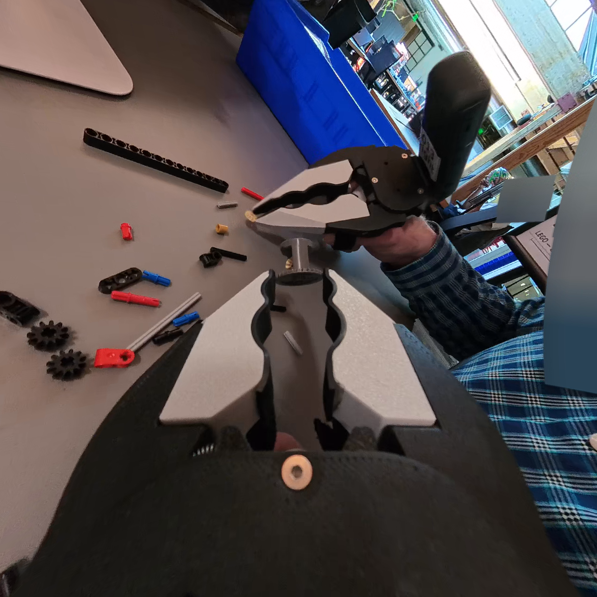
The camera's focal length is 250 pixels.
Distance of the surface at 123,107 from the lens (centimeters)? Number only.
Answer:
20.3
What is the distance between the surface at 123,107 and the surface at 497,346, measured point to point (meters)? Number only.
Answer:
0.434
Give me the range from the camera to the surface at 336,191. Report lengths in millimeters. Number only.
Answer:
237
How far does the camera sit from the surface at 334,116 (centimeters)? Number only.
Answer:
34.6
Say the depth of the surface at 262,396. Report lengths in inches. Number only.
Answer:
2.8
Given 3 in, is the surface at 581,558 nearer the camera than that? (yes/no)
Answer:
No
